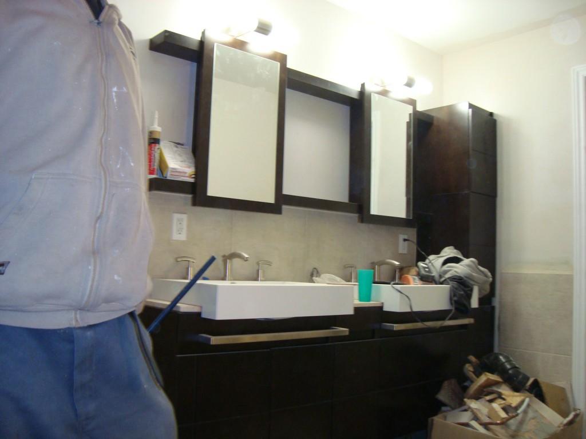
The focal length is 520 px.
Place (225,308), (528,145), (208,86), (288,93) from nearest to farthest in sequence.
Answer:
(225,308) → (208,86) → (288,93) → (528,145)

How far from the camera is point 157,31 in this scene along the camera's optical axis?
2.10 metres

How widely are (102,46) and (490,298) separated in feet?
8.81

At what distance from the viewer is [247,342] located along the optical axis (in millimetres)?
1701

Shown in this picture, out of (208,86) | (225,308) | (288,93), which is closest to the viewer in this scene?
(225,308)

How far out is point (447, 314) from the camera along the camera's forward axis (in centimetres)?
252

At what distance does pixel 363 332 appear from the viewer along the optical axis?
2.12 metres

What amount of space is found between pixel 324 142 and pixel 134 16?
109 centimetres

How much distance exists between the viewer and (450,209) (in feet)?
9.65

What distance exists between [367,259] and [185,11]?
4.98 ft

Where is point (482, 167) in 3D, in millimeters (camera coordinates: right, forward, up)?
(1093, 2971, 302)

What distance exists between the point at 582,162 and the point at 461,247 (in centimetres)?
78

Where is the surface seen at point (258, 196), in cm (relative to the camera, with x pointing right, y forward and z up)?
(-15, 223, 10)

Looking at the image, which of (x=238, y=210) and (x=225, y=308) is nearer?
(x=225, y=308)

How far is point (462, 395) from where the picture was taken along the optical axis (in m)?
2.44

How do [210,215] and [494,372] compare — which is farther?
[494,372]

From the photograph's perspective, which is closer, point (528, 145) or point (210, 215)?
point (210, 215)

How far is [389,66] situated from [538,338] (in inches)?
69.2

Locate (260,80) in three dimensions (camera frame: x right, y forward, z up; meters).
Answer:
(-0.14, 2.28, 0.61)

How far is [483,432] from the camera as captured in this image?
2.12 m

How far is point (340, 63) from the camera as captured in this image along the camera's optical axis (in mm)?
2766

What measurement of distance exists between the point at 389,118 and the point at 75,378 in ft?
7.76

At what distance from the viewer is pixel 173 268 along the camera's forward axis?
6.75 feet
